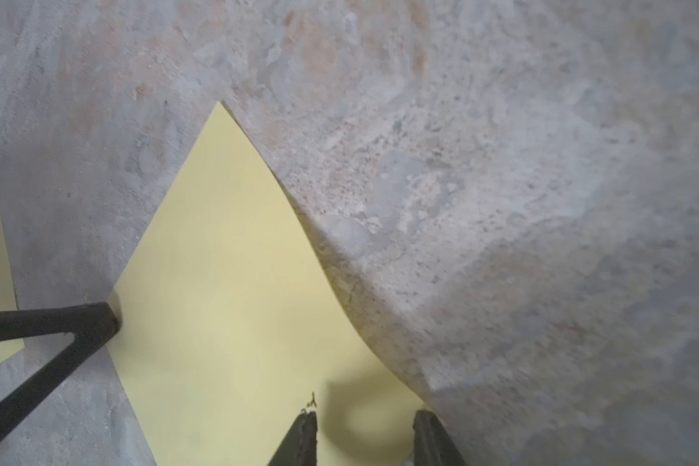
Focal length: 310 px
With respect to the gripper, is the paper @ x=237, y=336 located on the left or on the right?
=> left
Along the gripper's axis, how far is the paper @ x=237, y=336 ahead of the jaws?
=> 0.04 m
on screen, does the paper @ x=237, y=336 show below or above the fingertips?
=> above
